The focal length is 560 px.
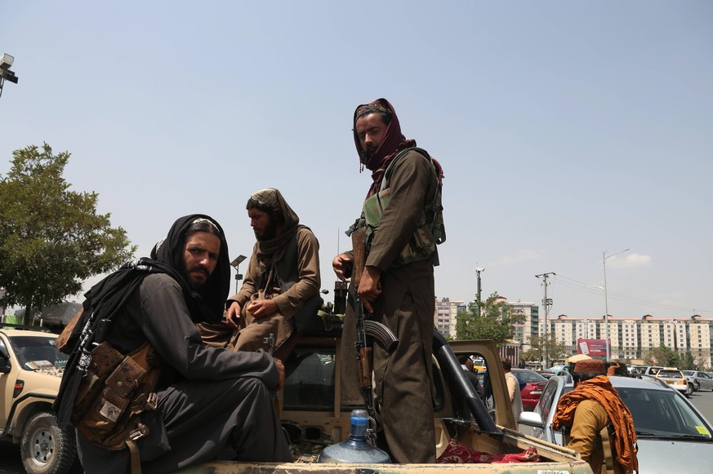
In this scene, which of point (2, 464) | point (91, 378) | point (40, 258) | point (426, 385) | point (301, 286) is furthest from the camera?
point (40, 258)

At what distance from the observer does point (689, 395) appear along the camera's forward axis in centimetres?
3394

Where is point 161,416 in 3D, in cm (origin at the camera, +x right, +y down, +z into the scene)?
(-74, 68, 213)

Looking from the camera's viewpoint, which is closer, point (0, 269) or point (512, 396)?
point (512, 396)

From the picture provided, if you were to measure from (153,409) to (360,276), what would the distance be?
49.5 inches

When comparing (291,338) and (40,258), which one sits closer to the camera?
(291,338)

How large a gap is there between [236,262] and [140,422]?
264 inches

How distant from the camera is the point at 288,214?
377cm

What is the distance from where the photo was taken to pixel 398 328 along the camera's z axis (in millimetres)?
2682

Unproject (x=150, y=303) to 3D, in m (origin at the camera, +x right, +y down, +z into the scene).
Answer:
(-0.78, 0.26, 2.15)

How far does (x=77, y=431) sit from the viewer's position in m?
2.16

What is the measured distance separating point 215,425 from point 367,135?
1.80 metres

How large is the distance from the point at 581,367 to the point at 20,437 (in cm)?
690

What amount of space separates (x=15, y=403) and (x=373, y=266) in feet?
21.9

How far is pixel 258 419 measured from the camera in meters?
2.18

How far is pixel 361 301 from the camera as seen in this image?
2.88 meters

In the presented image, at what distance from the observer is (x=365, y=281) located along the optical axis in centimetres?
275

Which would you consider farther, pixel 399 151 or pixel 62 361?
pixel 62 361

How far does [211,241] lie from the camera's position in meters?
2.54

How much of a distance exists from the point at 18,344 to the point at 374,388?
279 inches

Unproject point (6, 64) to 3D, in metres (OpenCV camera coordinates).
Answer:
(-8.22, -4.06, 13.23)

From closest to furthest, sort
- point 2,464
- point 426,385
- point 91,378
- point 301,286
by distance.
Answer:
point 91,378, point 426,385, point 301,286, point 2,464

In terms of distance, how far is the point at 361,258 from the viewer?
304 cm
